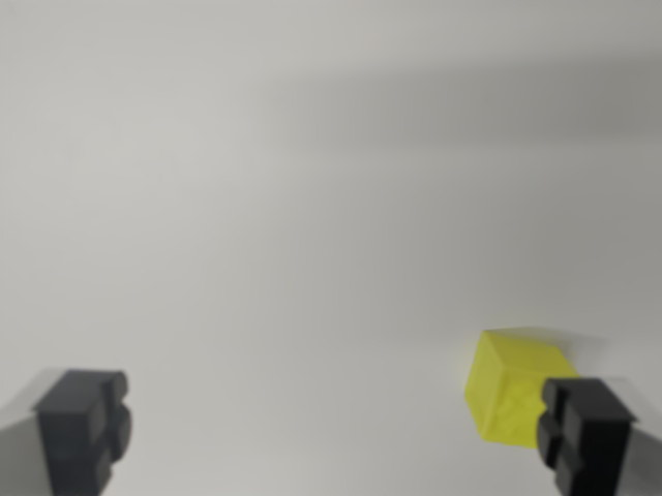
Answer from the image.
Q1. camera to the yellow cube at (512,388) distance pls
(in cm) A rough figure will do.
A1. Approx. 33 centimeters.

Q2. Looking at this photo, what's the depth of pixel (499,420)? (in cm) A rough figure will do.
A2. Approx. 34 centimeters.

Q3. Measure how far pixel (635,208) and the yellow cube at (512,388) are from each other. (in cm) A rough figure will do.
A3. Approx. 14 centimeters.

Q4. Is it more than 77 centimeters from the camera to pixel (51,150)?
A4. No.

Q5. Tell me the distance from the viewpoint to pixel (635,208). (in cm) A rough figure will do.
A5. Approx. 35 centimeters.

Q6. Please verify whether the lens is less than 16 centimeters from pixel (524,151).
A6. No.

